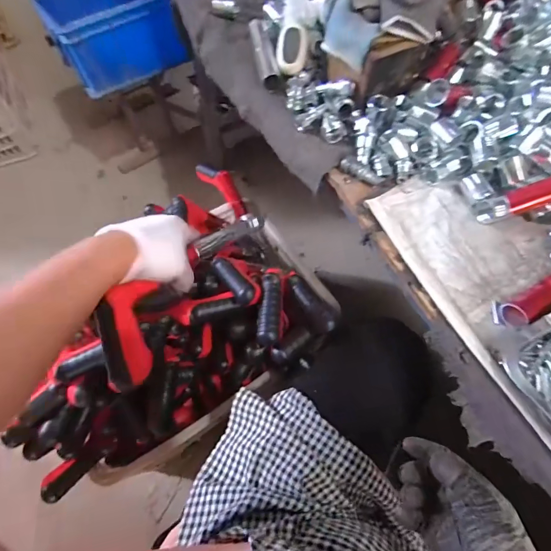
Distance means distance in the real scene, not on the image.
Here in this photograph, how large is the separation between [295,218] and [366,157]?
34.22 inches

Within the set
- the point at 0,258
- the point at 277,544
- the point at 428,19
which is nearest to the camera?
the point at 277,544

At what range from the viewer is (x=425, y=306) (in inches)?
16.08

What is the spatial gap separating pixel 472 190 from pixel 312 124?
0.738 feet

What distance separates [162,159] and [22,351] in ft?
3.538

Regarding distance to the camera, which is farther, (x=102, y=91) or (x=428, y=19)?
(x=102, y=91)

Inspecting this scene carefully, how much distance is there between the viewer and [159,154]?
1.242 metres

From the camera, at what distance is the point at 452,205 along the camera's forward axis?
461mm

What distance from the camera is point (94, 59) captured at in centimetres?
81.7

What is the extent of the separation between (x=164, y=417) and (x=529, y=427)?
47.1 centimetres

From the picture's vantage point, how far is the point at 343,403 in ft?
1.803

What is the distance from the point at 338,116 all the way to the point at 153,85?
0.879 metres

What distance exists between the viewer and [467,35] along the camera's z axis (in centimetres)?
51.6

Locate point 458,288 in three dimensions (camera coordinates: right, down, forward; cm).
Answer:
(20.6, 1.4, 40.9)

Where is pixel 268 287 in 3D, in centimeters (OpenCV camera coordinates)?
(-1.1, 1.8, 54.6)

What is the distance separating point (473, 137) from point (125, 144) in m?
1.089

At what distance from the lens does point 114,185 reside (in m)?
1.219

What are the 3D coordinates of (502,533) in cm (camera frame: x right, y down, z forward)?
(18.3, 20.8, 29.3)

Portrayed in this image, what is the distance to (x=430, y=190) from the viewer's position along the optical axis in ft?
1.543

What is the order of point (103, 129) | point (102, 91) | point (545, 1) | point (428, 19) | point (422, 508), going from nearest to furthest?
point (422, 508) < point (428, 19) < point (545, 1) < point (102, 91) < point (103, 129)

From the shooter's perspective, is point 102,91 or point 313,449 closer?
point 313,449

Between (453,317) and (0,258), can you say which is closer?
(453,317)

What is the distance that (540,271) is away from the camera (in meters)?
0.429
